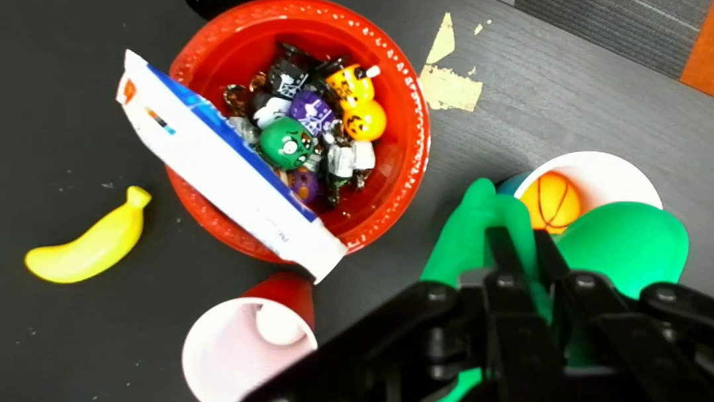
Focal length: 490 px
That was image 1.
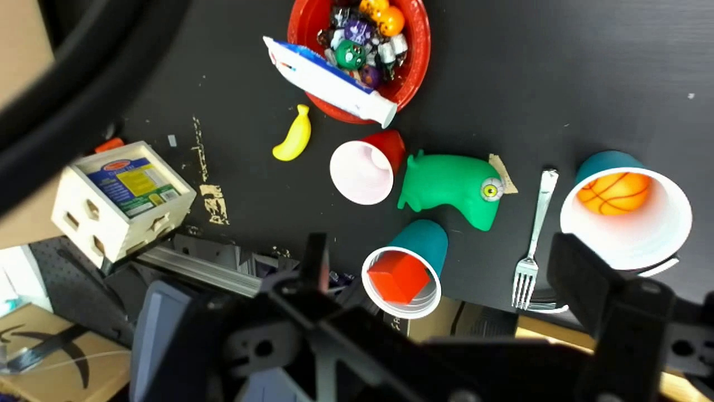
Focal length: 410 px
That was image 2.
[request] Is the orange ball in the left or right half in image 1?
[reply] Right.
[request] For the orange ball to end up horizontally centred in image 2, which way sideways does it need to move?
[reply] Left.
